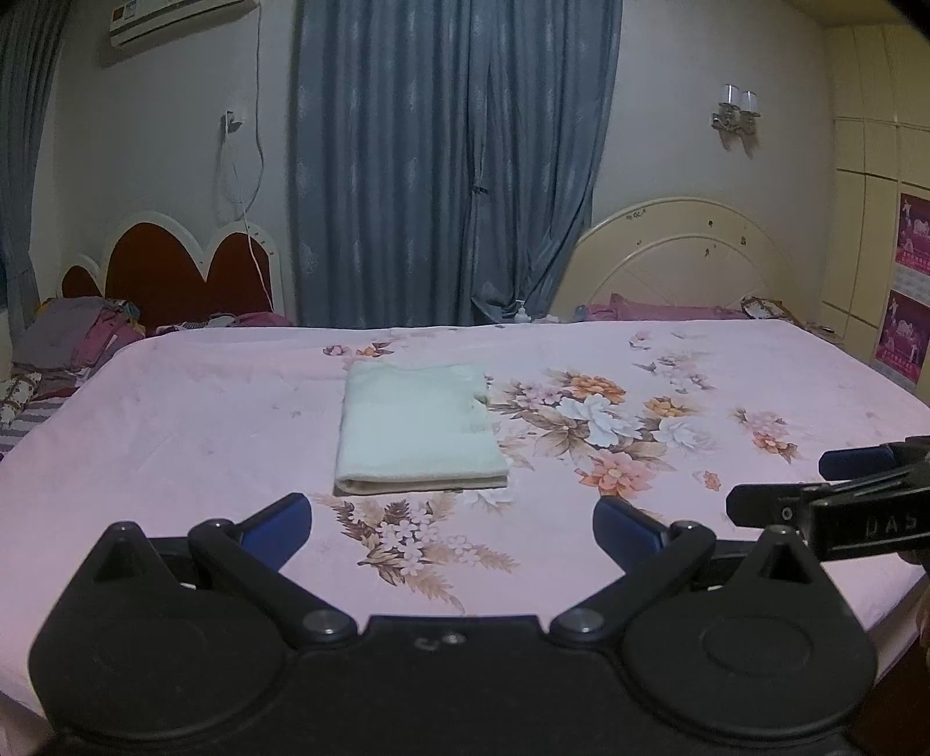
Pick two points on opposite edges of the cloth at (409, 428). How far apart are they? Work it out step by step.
Physical span ≈ 18.1 cm
Endpoints: (341, 428), (491, 428)
Apparent span = 491 − 341 = 150 px
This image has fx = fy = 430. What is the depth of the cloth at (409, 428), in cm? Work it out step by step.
Depth = focal length × physical span ÷ apparent span = 430 × 18.1 ÷ 150 = 51.9 cm
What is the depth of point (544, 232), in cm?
179.0
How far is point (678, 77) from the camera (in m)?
1.50
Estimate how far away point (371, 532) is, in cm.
37.3
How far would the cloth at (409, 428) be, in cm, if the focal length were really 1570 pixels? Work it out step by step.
Depth = focal length × physical span ÷ apparent span = 1570 × 18.1 ÷ 150 = 189.4 cm
